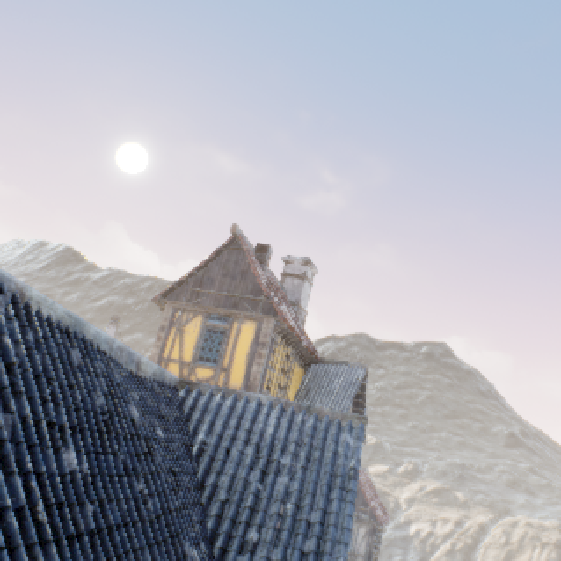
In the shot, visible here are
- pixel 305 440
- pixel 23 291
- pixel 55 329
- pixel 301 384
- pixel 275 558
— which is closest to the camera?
pixel 23 291

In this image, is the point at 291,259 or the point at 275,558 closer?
the point at 275,558

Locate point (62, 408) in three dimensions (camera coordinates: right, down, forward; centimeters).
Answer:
(-159, 96, 439)

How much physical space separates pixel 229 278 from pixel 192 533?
14406 millimetres

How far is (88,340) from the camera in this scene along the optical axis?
585cm

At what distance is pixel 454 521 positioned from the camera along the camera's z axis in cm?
7031

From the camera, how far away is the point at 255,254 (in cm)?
2215

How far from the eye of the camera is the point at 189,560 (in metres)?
5.73

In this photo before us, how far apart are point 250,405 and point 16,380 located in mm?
5409

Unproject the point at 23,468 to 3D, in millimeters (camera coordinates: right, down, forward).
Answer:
(-1487, 1113, 3504)

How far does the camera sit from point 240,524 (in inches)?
286

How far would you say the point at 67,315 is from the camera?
537 cm

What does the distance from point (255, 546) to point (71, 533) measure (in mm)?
3893

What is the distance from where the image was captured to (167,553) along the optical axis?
5.35 metres

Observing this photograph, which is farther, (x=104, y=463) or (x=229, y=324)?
(x=229, y=324)

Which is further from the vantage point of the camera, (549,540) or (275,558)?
(549,540)

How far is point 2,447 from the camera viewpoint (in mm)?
3361

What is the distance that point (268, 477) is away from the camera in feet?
25.9

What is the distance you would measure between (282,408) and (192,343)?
11.3m

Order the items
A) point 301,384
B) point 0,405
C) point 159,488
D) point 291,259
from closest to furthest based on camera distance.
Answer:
1. point 0,405
2. point 159,488
3. point 301,384
4. point 291,259

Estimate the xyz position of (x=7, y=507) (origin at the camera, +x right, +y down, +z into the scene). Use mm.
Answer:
(-1389, 1179, 3093)

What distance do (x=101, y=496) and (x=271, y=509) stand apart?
356 centimetres

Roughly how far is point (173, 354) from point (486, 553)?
58.1m
